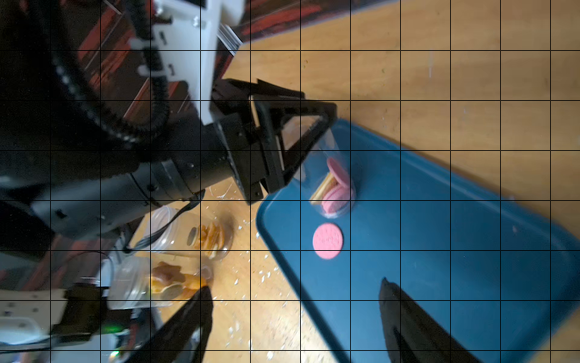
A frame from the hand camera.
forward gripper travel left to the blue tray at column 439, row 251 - 4 inches
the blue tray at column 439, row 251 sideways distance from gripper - 6 inches right
